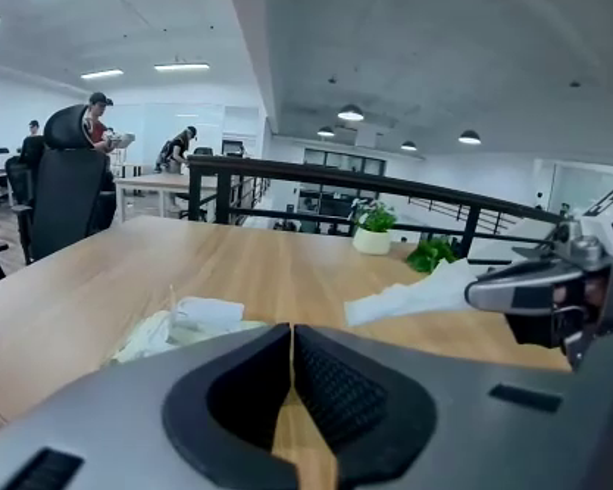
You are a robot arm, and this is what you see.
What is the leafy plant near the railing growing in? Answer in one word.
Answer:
Pot
how far the spot at pixel (227, 252) from the spot at pixel (257, 66)
Answer in metres. Just the number.
Answer:
2.566
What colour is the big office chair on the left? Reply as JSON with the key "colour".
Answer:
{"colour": "black"}
The spot at pixel (252, 22) or the point at (178, 325): which one is farther away from the camera?
Answer:
spot at pixel (252, 22)
Need to know the nearer one: the spot at pixel (257, 66) or the spot at pixel (374, 125).
Answer:
spot at pixel (257, 66)
Estimate how far the point at (178, 325) lies from the spot at pixel (374, 125) in the physical scene. Answer in metres. Just the number.
Answer:
7.377
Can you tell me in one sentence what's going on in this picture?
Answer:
A gripper is in front of a wooden table in a bright office-like room, with another gripper on the right holding something thin and white, and a few people in caps in the background.
